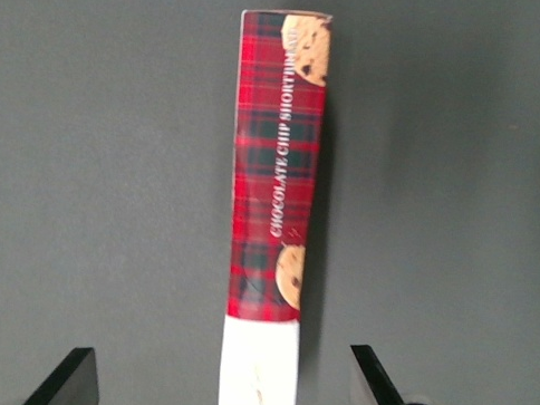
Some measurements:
I wonder if the whole box @ (276, 192) is further away from the camera than pixel (335, 379).
No.

distance pixel (30, 199) and the whole box @ (276, 192)
A rough figure will do.
0.19 meters

For this image, determine the depth of pixel (86, 225). A rough figure will do.
About 0.29 meters.

